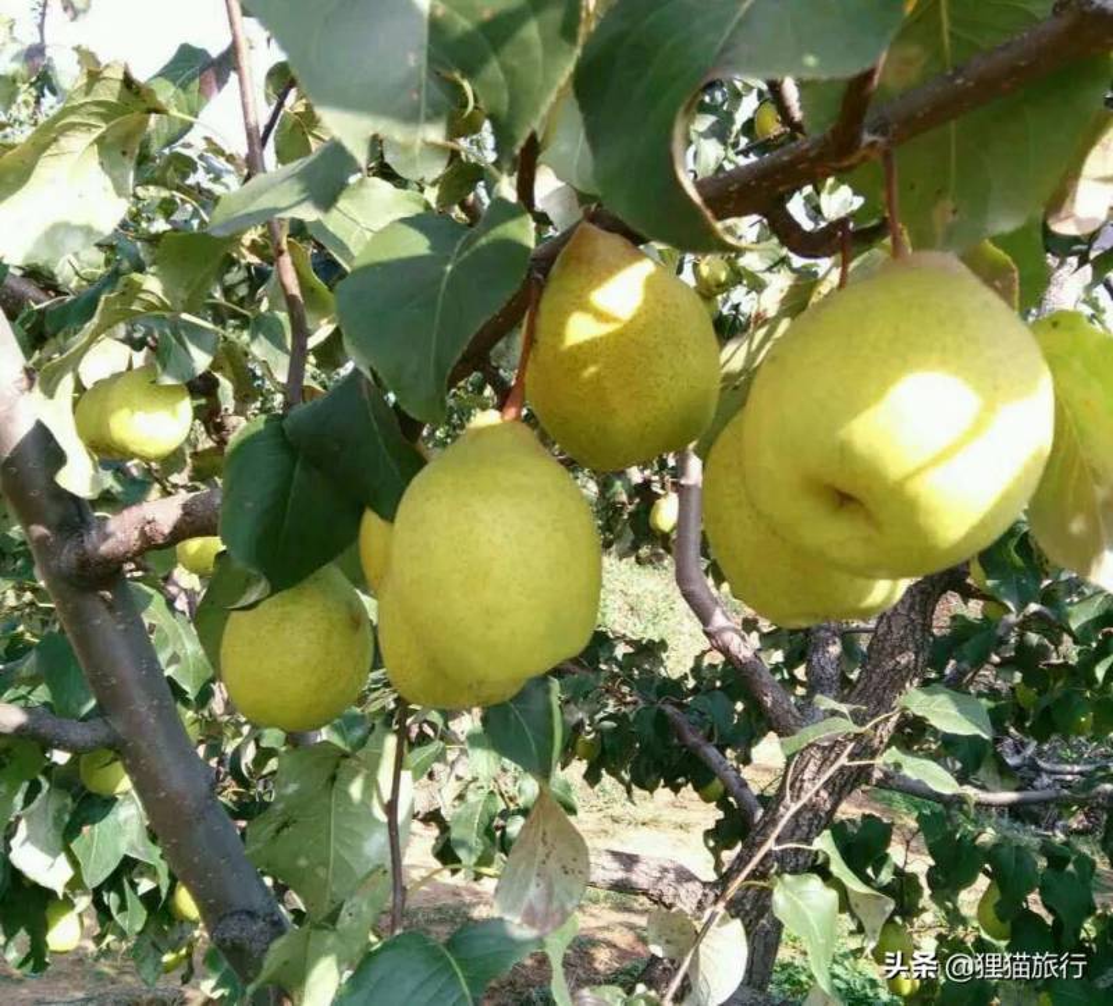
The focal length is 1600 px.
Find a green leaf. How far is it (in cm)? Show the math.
Location: (431, 297)
Opposite edges: (370, 369), (509, 202)
Span in the image = √((509 - 370)² + (369 - 202)²) = 217 px
Actual span ≈ 6.6 cm
Depth = focal length · actual span / span in the image = 1600 · 6.6 / 217 = 48.7 cm
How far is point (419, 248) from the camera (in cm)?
49.7
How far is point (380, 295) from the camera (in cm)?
49.3
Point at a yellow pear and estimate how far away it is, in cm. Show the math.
Location: (900, 422)
Opposite edges: (800, 544), (998, 297)
Span in the image = √((998 - 800)² + (544 - 297)²) = 317 px
Actual span ≈ 8.9 cm
Depth = focal length · actual span / span in the image = 1600 · 8.9 / 317 = 44.9 cm
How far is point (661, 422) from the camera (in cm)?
52.5
